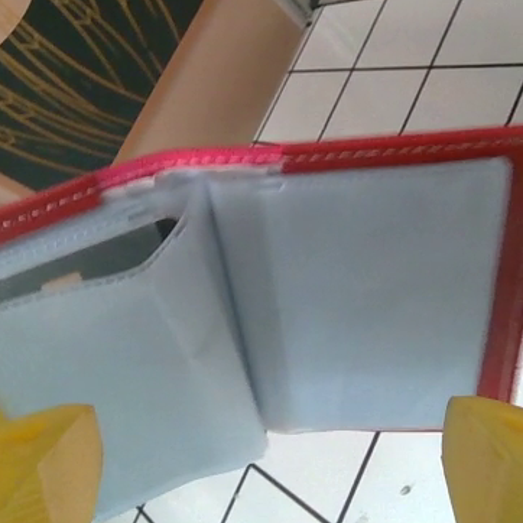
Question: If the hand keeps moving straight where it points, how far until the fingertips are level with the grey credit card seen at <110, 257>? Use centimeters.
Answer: 3.7

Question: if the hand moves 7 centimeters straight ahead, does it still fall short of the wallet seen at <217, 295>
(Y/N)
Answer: N

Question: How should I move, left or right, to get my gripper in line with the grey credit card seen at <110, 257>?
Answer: left

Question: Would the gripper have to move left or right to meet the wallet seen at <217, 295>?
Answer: left

